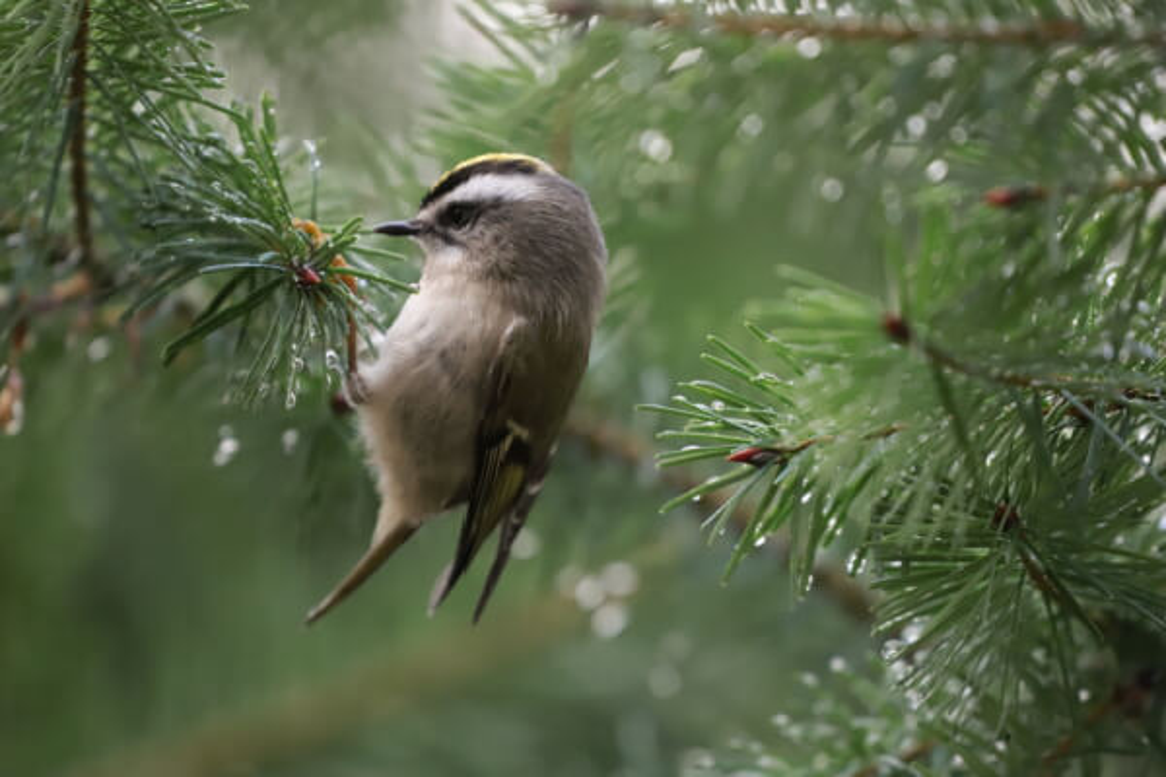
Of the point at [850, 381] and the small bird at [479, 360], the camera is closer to the point at [850, 381].
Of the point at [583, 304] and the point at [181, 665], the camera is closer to the point at [583, 304].
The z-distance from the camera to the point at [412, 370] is 24.4 centimetres.
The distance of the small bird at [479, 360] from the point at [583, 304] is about 2.0 centimetres.
